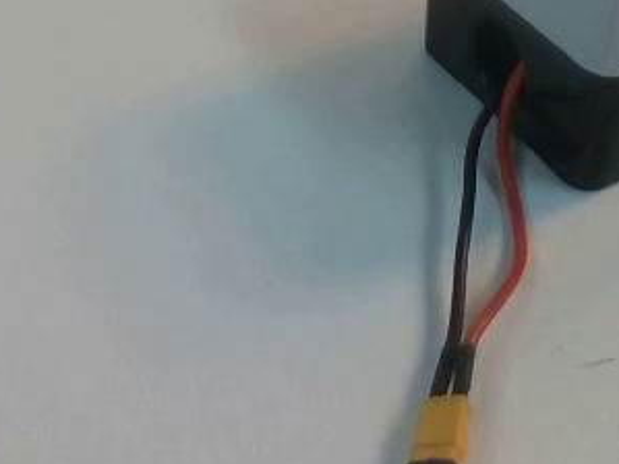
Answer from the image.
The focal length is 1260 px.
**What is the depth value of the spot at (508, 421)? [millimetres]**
261 mm

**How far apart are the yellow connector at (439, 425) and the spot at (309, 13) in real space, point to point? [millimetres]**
147 mm

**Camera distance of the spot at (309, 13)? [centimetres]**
35.9 cm

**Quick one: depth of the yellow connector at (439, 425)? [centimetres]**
25.6 cm

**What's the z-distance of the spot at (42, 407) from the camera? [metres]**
0.270 m

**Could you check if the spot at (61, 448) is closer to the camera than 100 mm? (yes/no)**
no

